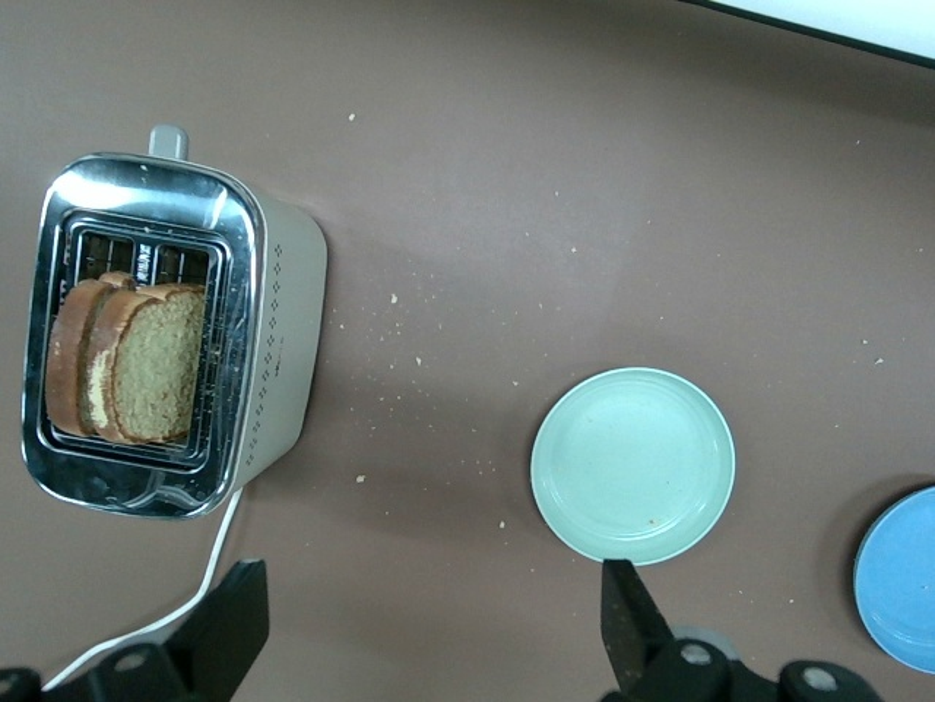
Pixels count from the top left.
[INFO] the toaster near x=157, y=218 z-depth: 37.2cm
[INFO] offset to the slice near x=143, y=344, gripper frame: left: 19.8cm; up: 5.3cm; forward: 19.6cm
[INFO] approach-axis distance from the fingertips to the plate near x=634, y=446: 39.5cm
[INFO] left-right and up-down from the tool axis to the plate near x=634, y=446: right: 17.1cm; down: 6.1cm
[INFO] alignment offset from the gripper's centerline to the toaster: left: 19.9cm; up: 13.5cm
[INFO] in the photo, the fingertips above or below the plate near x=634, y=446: below
